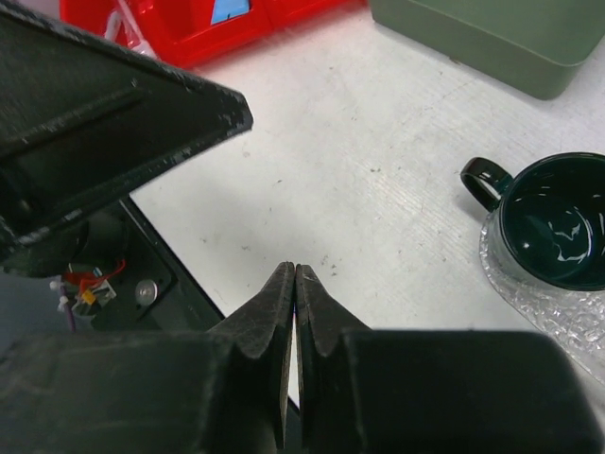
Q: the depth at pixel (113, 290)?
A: 0.434 m
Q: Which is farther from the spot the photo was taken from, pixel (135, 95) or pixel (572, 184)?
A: Pixel (572, 184)
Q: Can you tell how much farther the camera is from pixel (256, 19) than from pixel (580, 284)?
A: 0.161 m
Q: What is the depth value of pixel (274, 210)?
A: 0.393 m
